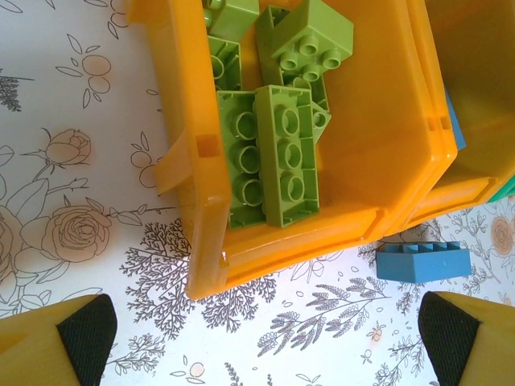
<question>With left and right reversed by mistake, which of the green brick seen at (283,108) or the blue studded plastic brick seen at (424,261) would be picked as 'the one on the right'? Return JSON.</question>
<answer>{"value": "the green brick"}</answer>
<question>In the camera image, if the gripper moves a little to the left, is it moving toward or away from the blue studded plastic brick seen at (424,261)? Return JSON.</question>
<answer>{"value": "away from"}</answer>
